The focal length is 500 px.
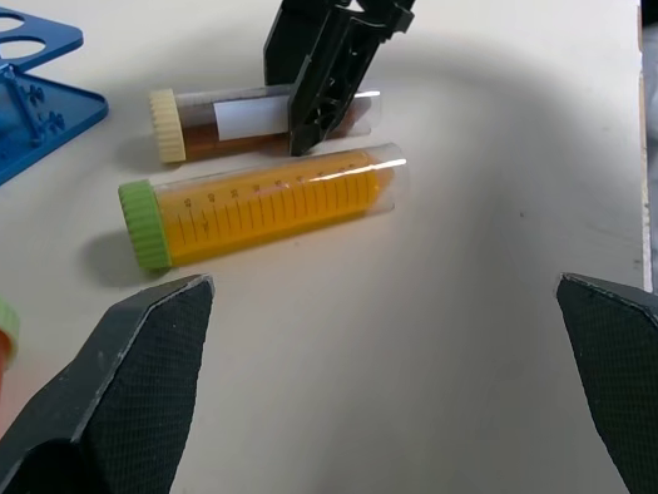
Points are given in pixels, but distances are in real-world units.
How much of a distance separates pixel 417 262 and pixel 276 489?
0.342ft

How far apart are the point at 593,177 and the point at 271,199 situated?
0.170m

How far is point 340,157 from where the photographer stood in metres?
0.213

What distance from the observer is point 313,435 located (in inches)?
5.82

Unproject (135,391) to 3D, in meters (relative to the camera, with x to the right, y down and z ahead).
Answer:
(-0.026, 0.020, 0.067)

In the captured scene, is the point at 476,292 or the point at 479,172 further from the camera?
the point at 479,172

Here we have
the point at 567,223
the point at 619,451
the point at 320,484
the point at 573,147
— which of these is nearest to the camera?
the point at 619,451

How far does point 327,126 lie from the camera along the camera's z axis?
0.800ft

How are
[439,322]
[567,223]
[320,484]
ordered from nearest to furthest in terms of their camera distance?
[320,484], [439,322], [567,223]

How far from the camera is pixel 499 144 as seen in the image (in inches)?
10.66

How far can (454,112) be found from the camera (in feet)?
0.968

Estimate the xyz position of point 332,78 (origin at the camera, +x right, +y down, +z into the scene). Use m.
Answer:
(0.002, -0.076, 0.224)

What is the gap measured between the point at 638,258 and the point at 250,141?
0.191 meters

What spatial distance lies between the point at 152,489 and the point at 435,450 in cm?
9.7

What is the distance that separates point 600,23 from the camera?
424 millimetres

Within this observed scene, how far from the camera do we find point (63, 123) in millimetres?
262

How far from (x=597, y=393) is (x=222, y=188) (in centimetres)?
14.8

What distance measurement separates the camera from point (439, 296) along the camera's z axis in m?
0.191

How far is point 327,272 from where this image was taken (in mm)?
198

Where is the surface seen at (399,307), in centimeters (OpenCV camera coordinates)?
(2.6, 2.3, 18.6)

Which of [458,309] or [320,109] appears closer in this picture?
[458,309]

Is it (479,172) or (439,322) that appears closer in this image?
(439,322)

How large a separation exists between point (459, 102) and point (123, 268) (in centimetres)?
21.8
